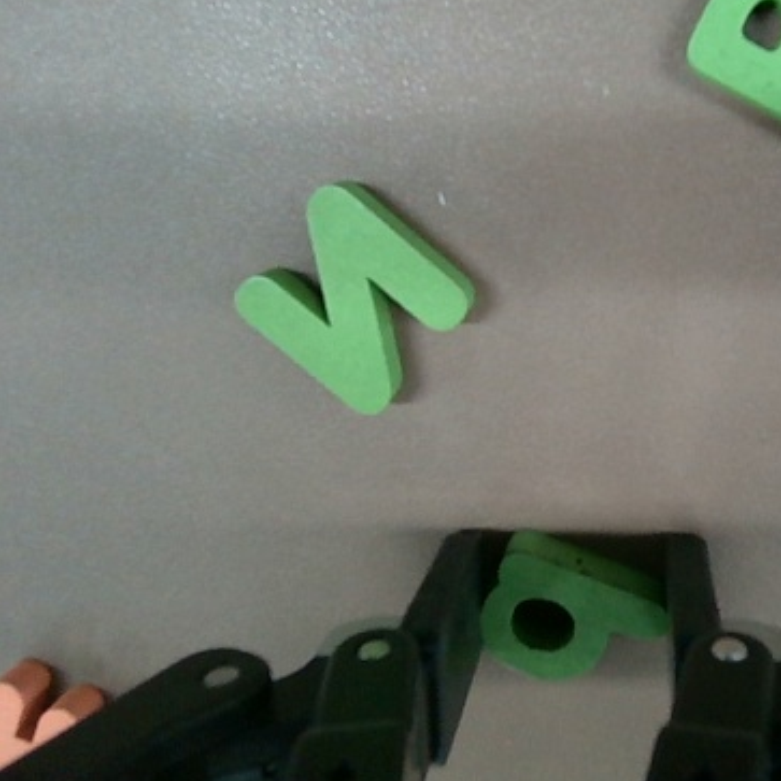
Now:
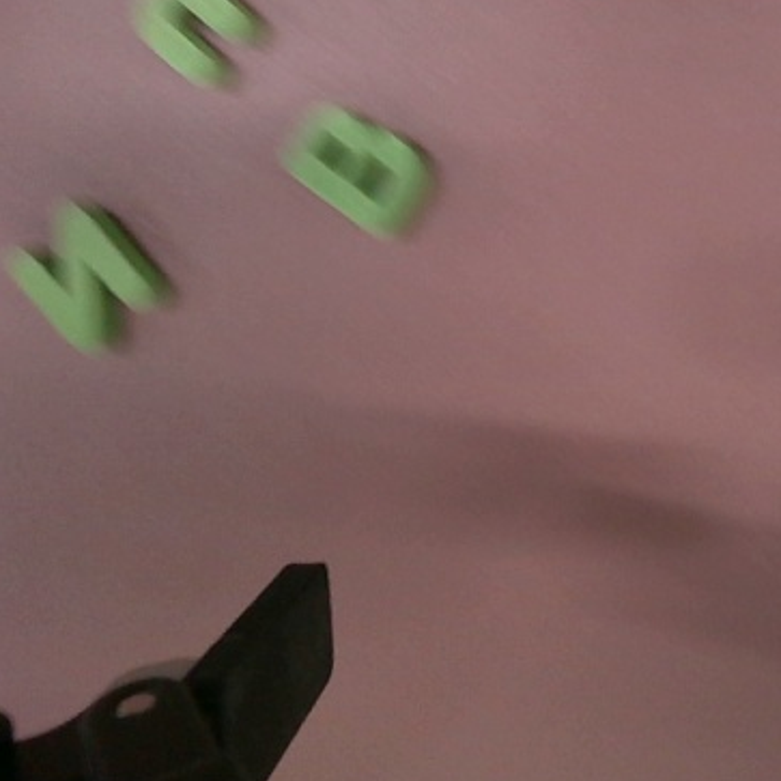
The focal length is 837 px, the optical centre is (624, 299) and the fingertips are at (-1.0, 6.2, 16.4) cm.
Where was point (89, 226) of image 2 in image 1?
[356, 216]
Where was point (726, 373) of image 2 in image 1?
out of view
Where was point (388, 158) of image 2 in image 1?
out of view
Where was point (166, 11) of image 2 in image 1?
out of view
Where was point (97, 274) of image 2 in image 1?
[377, 283]
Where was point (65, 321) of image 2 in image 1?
[328, 366]
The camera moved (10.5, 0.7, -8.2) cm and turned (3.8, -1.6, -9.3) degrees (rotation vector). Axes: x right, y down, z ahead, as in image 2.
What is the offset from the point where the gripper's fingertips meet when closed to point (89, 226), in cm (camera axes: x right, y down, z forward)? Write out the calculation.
In image 1: (356, 216)
Lens distortion: small
Corrected for the turn = (356, 216) rotated by (-3.8, 1.6, 9.3) degrees = (395, 232)
Shift in x = 395 − 89 = 306 px
Pixels from centre = 395 − 624 = -229 px
Depth = (focal length × move right − pixels from centre × move ahead) / shift = (837 × 10.5 − (-229) × (-8.2)) / 306 = (8788.5 − 1877.8) / 306 = 6910.7 / 306 = 22.6 cm
Right of the camera ≈ -14.6 cm
Down from the camera ≈ -2.0 cm
From the fingertips = (right, down, depth) − fingertips = (-14.6, -2.0, 22.6) − (-1.0, 6.2, 16.4) = (-13.6, -8.2, 6.2) cm
Between the fingers? no
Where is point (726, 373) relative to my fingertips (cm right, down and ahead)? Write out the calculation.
In image 1: out of view, so can't triangulate
Estimated depth ≈ 21.8 cm
Right of the camera = (x − centre x) × depth / focal length = (726 − 624) × 21.8 / 837 = 2.7 cm
Down from the camera = (y − centre y) × depth / focal length = (373 − 299) × 21.8 / 837 = 1.9 cm
From the fingertips = (right, down, depth) − fingertips = (2.7, 1.9, 21.8) − (-1.0, 6.2, 16.4) = (3.7, -4.3, 5.4) cm
Between the fingers? no
